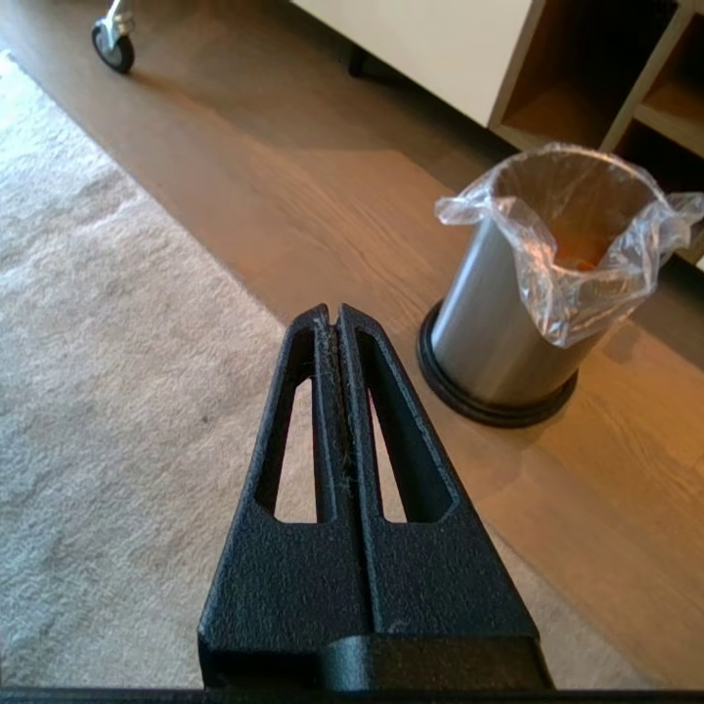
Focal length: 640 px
please estimate depth for the trash bin
Give it in centimetres. -> roughly 78.4 cm
How long is the trash bin physically? Give it in centimetres. -> roughly 36.7 cm
Does the trash bin have a width larger than 40 cm? -> no
